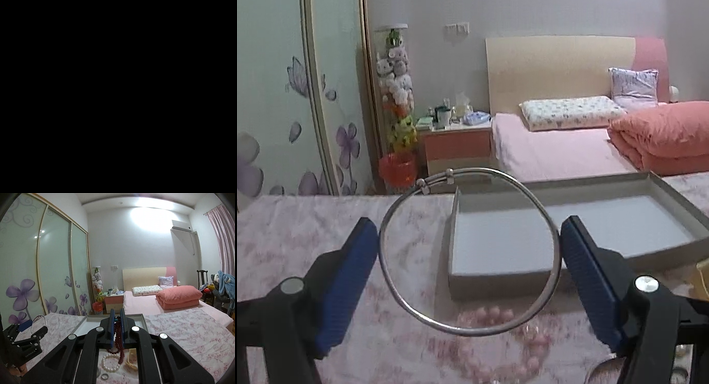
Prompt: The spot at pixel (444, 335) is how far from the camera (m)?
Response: 0.27 metres

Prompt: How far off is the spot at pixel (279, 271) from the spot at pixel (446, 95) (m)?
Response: 2.06 metres

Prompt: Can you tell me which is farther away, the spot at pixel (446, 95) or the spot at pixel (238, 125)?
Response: The spot at pixel (446, 95)

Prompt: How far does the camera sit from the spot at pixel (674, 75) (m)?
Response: 2.14 metres

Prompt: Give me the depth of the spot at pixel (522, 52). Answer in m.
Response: 2.05 metres

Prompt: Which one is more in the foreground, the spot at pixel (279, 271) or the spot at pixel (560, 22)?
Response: The spot at pixel (279, 271)

